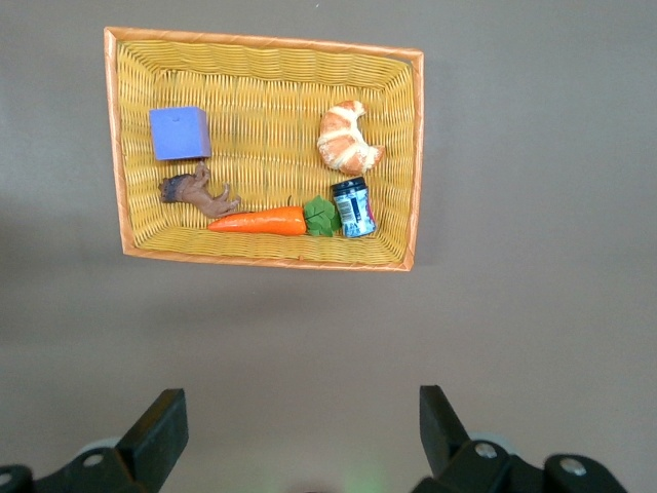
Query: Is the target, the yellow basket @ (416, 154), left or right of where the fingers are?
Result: Right
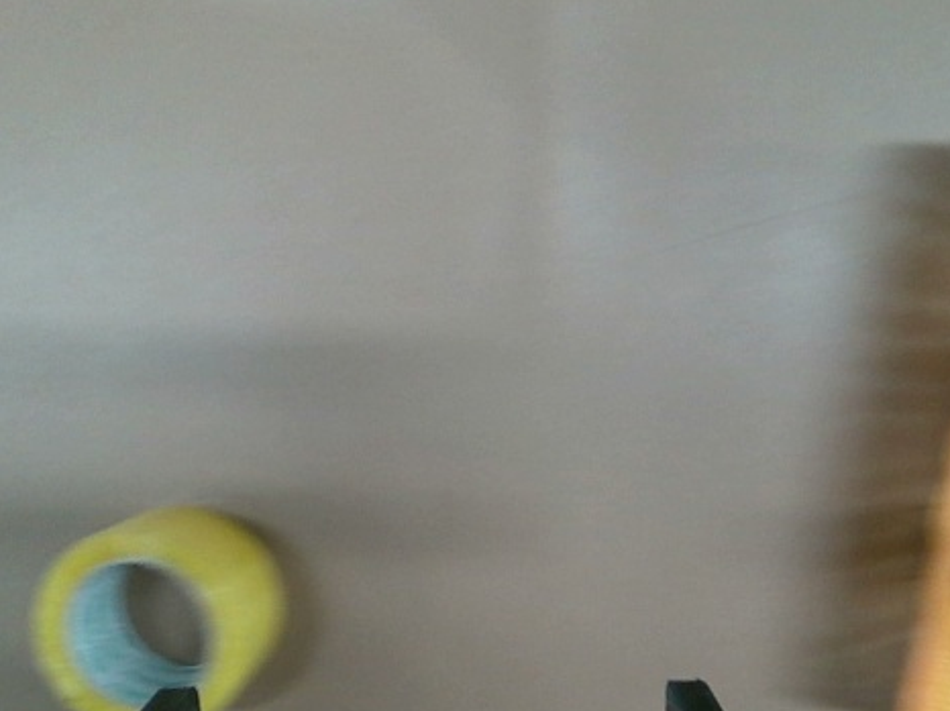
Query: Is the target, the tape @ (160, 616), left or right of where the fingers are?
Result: Left
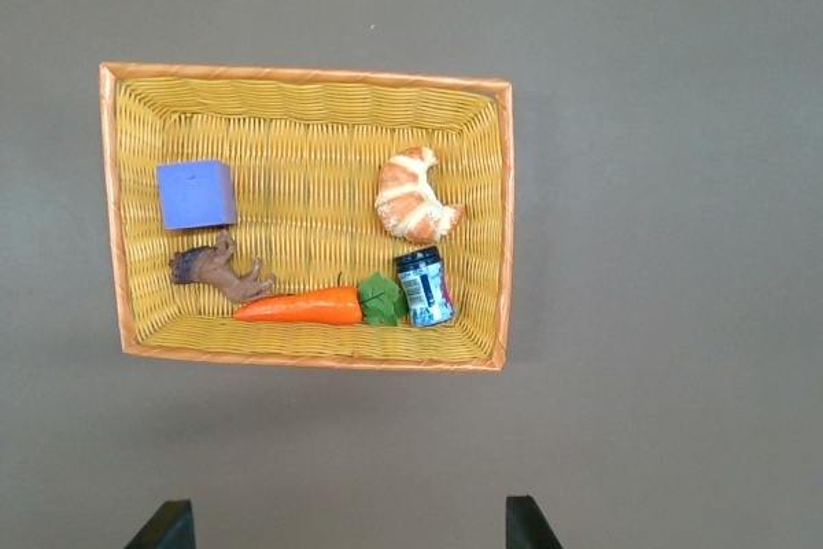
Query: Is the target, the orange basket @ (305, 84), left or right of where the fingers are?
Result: Left
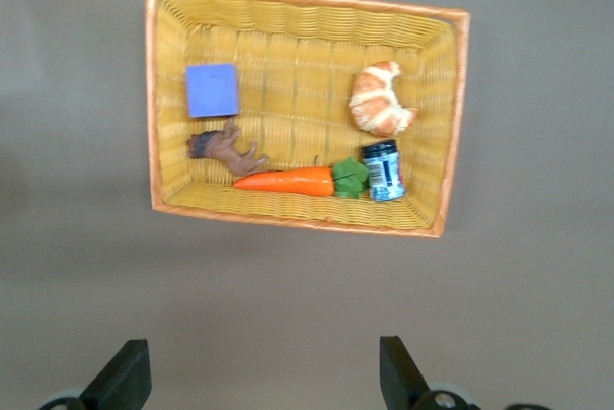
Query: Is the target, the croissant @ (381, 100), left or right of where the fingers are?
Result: Right
